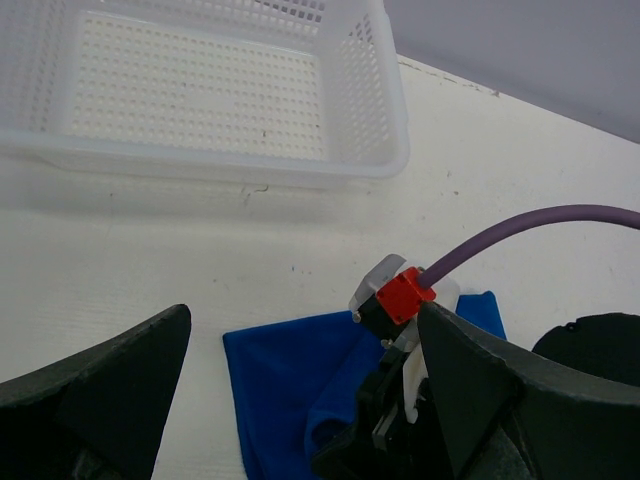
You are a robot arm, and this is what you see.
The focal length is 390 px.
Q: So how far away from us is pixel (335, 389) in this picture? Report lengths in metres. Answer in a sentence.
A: Along the camera's viewing axis, pixel (335, 389) is 0.359 metres out.
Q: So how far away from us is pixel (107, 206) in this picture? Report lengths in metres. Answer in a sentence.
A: Along the camera's viewing axis, pixel (107, 206) is 0.354 metres out.
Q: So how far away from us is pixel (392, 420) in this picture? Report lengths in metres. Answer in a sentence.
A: Along the camera's viewing axis, pixel (392, 420) is 0.190 metres out.
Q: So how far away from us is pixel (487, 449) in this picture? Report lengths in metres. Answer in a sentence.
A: Along the camera's viewing axis, pixel (487, 449) is 0.089 metres out.
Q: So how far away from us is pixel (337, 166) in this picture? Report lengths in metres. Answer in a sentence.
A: Along the camera's viewing axis, pixel (337, 166) is 0.326 metres out.
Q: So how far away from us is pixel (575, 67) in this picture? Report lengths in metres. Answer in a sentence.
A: Along the camera's viewing axis, pixel (575, 67) is 0.572 metres out.
